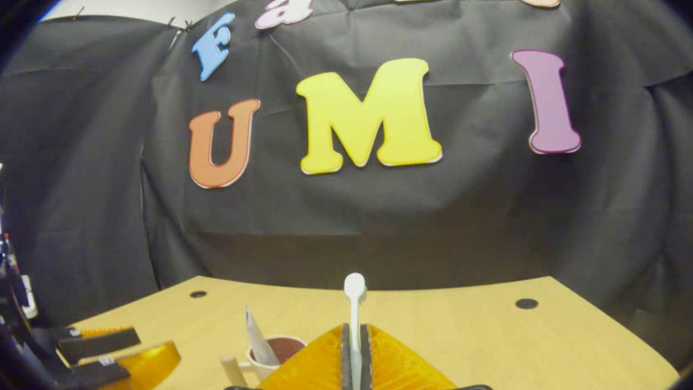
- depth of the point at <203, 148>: 0.829m.
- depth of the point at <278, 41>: 0.764m.
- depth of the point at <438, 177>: 0.569m.
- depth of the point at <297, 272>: 0.702m.
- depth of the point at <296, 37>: 0.739m.
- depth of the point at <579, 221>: 0.467m.
